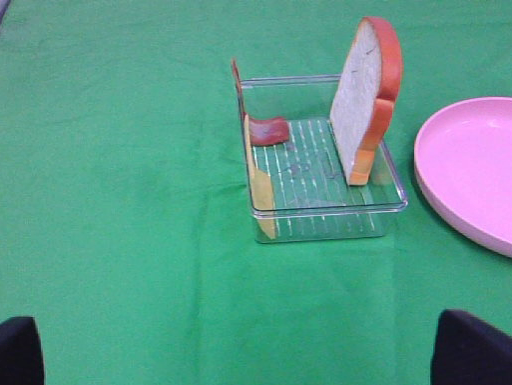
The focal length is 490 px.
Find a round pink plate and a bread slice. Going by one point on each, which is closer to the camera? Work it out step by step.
Round pink plate: pixel (485, 152), depth ≈ 51.4 cm
Bread slice: pixel (363, 102), depth ≈ 44.3 cm
Depths: 44.3 < 51.4
Closer: bread slice
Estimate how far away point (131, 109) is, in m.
0.570
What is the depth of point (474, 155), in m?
0.510
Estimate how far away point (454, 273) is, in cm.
42.6
